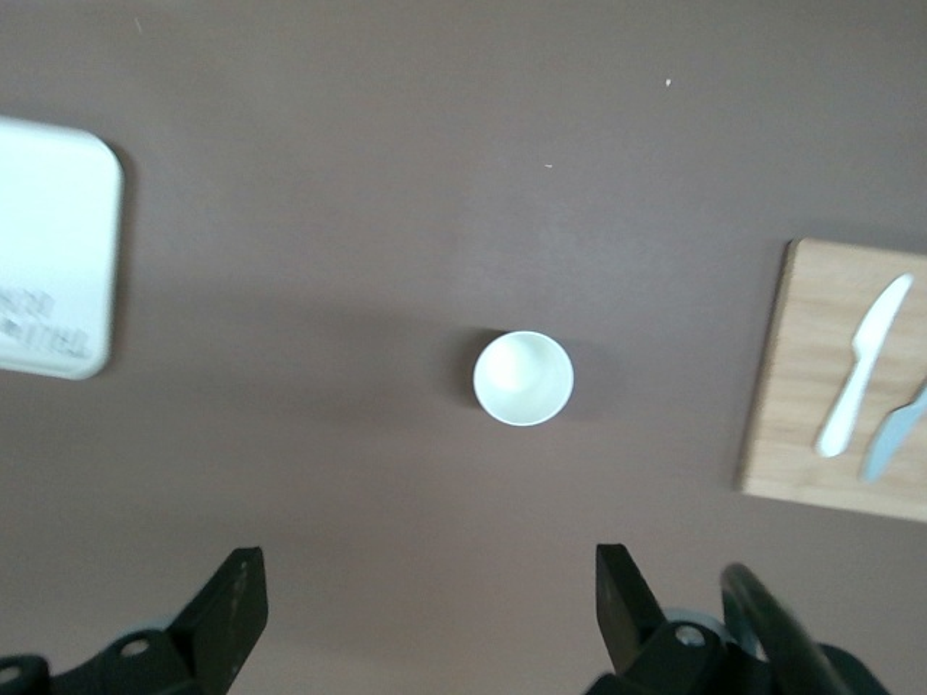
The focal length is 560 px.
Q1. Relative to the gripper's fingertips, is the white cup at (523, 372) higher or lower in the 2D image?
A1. higher

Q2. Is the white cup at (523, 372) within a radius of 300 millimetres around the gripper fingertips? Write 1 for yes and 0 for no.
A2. 0

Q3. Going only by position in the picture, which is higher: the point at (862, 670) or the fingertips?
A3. the fingertips

